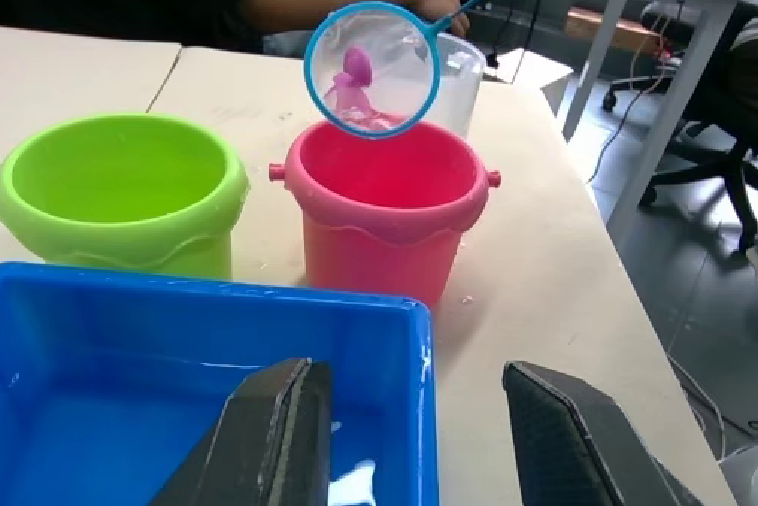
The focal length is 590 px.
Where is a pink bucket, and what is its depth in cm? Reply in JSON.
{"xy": [428, 179], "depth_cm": 38.7}
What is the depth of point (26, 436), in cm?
26.9
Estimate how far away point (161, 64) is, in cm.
63.0
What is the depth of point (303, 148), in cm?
33.8
